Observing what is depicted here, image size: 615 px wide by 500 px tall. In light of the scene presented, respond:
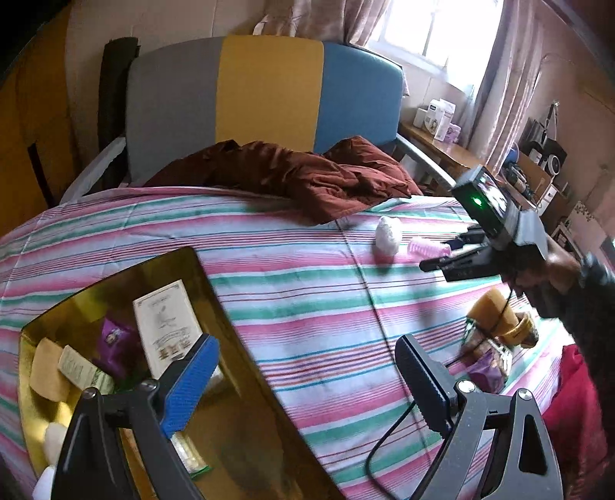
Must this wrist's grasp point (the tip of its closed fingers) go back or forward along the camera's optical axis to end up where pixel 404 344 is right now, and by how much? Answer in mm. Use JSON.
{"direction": "back", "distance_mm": 30}

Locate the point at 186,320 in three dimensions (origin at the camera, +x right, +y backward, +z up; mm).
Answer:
(-96, -171, -40)

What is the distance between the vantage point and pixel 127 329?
180 mm

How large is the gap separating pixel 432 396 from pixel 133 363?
249 millimetres

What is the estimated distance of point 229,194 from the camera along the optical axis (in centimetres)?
36.7

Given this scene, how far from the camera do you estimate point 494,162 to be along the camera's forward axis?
43.36 inches

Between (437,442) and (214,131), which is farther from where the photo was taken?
(214,131)

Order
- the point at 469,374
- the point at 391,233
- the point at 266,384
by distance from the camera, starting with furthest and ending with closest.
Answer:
the point at 391,233
the point at 469,374
the point at 266,384

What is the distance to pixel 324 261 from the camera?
0.31 meters

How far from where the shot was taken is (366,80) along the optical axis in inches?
27.05

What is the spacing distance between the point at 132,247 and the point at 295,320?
0.25m

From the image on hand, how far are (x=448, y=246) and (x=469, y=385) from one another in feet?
0.93

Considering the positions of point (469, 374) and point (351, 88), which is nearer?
point (469, 374)

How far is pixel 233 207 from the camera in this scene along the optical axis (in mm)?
352

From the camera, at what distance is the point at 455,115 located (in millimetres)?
1075

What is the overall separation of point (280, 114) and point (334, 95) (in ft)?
0.72

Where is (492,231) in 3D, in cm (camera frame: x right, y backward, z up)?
(18.4, -17.9, 3.9)

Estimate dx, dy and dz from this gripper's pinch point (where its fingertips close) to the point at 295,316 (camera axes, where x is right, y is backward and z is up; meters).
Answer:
(-0.011, -0.121, -0.014)

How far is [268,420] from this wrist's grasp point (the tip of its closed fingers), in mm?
114

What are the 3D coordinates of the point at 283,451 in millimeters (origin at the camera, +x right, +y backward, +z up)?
(-20, -162, -157)

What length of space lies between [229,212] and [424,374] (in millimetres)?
334

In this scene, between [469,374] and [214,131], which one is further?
[214,131]

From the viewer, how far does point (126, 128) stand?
0.58 m

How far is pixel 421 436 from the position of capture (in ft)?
0.57

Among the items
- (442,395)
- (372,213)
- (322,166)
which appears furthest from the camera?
(372,213)

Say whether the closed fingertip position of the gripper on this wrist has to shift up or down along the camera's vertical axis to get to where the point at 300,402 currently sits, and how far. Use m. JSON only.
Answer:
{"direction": "down", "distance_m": 0.086}

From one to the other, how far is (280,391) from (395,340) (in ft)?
0.46
